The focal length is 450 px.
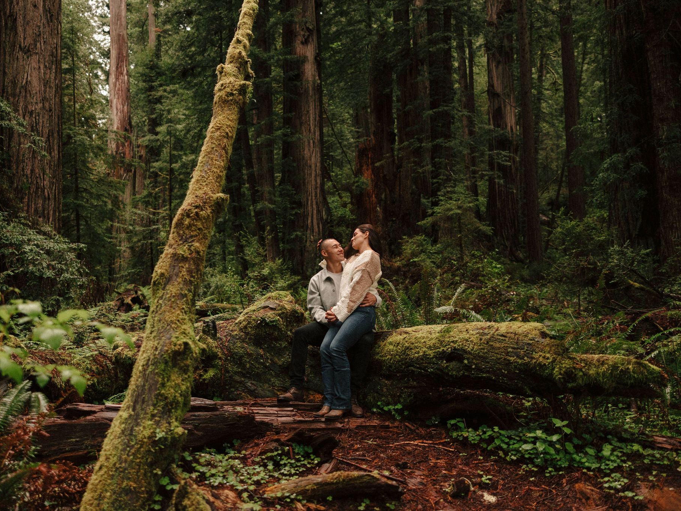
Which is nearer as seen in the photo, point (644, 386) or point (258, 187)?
point (644, 386)

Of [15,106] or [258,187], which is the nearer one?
[15,106]

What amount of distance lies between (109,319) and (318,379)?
12.6ft

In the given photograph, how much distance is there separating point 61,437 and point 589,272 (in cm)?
906

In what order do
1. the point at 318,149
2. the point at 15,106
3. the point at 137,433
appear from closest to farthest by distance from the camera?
1. the point at 137,433
2. the point at 15,106
3. the point at 318,149

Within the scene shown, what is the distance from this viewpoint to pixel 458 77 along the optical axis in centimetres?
2667

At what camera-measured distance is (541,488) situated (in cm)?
408

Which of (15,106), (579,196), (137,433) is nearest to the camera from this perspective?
(137,433)

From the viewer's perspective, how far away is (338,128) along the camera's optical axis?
25.6 metres

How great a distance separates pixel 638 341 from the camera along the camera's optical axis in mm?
5673

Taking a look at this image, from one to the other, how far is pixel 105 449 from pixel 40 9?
28.0ft

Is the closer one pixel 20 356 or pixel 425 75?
pixel 20 356

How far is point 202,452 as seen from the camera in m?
4.22

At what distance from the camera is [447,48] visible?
563 inches

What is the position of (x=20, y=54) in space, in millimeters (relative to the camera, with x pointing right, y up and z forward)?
(-5623, 3528, 7873)

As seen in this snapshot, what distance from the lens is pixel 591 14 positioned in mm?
9431

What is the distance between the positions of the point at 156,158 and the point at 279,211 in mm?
10524

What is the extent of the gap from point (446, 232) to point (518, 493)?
30.2 ft

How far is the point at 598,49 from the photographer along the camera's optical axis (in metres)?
11.6

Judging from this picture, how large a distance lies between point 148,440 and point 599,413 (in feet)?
16.2

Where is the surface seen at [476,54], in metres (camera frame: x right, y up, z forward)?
(6.92, 10.26, 23.11)

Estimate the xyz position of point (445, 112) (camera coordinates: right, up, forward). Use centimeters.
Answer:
(341, 466, 1478)

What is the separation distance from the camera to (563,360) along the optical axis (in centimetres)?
450
